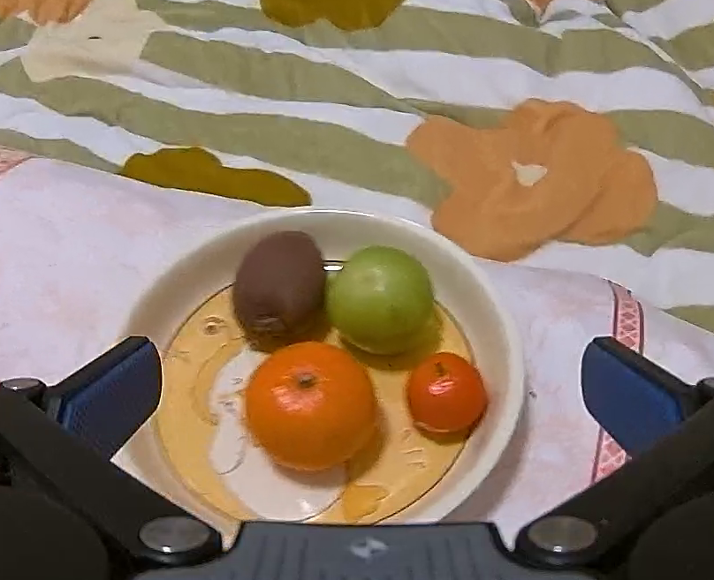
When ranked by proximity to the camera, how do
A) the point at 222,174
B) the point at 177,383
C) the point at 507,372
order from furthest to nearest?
1. the point at 222,174
2. the point at 177,383
3. the point at 507,372

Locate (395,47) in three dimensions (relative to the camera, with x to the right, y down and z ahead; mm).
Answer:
(50, -313, 810)

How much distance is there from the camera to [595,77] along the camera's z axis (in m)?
0.73

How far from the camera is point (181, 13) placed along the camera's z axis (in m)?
0.93

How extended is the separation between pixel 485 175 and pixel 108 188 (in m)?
0.40

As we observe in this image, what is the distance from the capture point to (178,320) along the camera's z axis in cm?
34.7

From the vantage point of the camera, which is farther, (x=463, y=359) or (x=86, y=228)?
(x=86, y=228)

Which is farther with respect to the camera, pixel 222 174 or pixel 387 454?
pixel 222 174

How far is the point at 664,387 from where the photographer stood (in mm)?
100

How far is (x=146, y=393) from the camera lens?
0.12m

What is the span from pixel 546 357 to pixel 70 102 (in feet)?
2.57

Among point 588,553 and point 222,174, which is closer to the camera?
point 588,553

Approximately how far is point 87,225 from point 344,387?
9.32 inches

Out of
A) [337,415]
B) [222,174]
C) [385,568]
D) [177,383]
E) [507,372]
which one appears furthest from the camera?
[222,174]

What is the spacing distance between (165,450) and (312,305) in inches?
4.01

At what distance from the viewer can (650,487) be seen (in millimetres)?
67

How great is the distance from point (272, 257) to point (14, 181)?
0.25 meters

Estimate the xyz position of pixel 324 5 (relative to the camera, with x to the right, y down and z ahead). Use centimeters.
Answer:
(-4.8, -41.3, 89.7)

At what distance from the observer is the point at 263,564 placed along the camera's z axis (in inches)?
2.25

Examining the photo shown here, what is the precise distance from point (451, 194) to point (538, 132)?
14.3cm

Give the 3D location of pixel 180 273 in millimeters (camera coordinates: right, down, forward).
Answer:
(-95, -8, 346)

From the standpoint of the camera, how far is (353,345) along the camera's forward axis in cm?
33.7

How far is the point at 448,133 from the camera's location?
0.72 m
